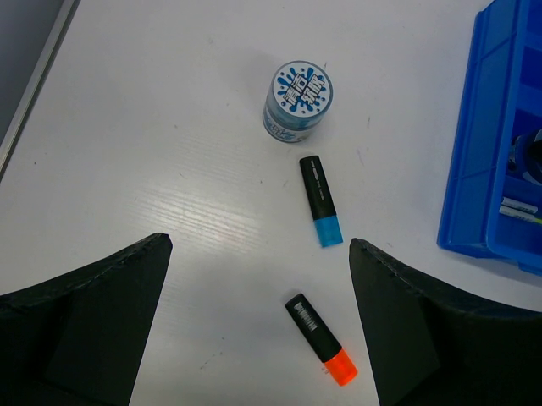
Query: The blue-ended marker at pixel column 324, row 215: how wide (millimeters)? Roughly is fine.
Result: 26 millimetres
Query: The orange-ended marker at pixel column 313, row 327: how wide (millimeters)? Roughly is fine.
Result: 25 millimetres
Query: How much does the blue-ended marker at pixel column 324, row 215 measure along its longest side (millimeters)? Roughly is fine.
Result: 104 millimetres
